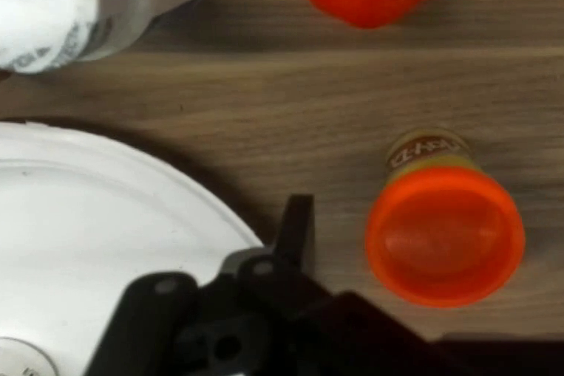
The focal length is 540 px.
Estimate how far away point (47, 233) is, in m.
0.240
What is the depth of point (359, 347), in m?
0.085
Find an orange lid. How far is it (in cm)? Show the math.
Position in the image: (445, 240)
Edge pixels: (366, 237), (524, 237)
Size in pixels = 524 - 366 = 158 px
Physical size: about 5.0 cm
Depth = focal length * physical size / size in pixels = 540 * 5.0 / 158 = 17.1 cm
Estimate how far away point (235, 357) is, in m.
0.115
